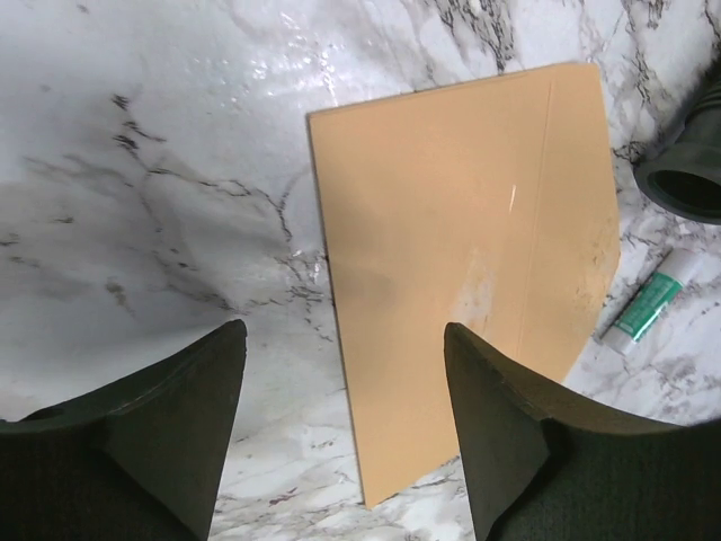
### How far into the scene is the green-and-white glue stick, counting from the camera, in centimetres?
29.4 centimetres.

### In the real world, how long is the green-and-white glue stick, in centimetres?
8.3 centimetres.

